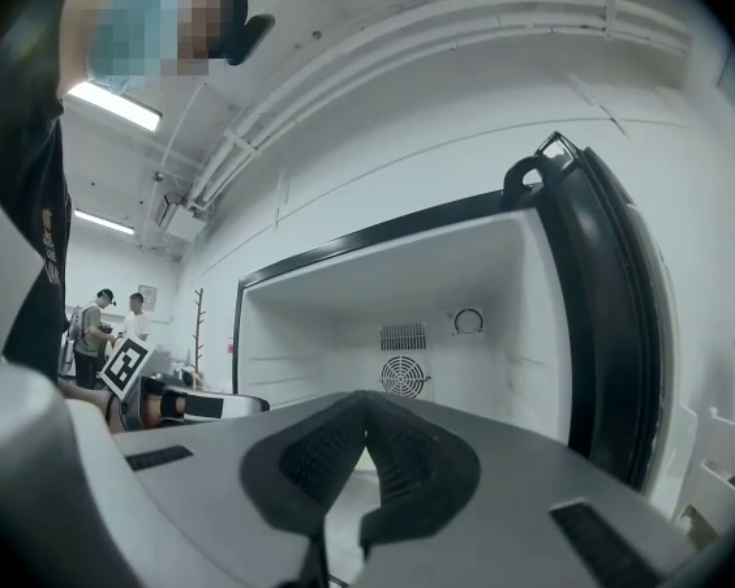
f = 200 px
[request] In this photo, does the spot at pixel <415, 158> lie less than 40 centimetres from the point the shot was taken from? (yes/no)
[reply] No.
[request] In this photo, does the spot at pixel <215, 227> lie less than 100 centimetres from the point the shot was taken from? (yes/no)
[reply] No.
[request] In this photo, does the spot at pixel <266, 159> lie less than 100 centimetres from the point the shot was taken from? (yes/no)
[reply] No.
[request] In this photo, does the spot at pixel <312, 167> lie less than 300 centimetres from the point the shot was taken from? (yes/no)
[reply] Yes.
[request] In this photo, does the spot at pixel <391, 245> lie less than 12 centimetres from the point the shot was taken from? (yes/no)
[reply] No.
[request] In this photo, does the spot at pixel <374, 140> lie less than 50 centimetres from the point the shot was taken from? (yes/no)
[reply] No.
